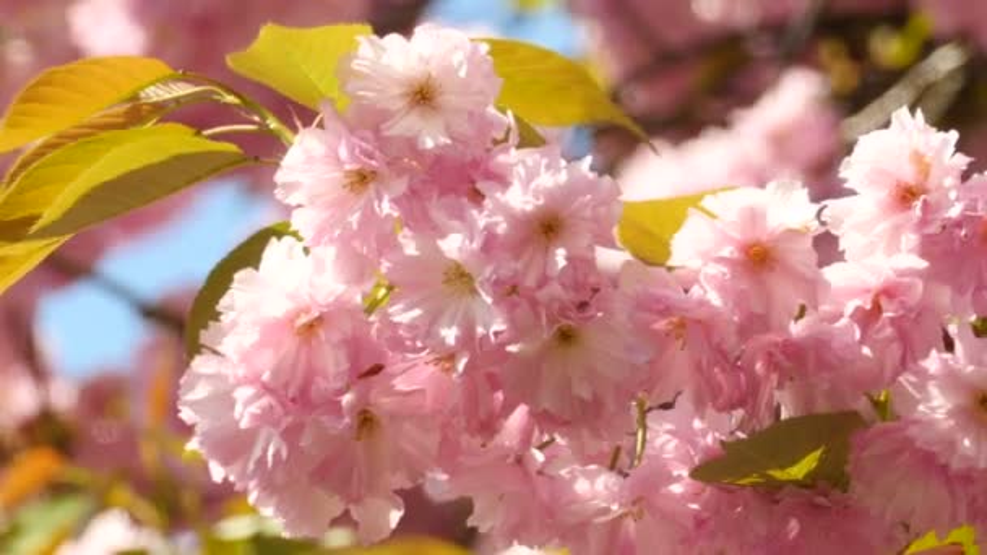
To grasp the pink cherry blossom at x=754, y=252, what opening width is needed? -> Approximately 46 mm
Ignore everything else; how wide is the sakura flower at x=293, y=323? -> Approximately 46 mm
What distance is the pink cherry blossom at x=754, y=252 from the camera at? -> Approximately 840 mm
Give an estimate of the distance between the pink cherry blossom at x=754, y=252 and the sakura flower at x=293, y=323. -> Approximately 140 mm
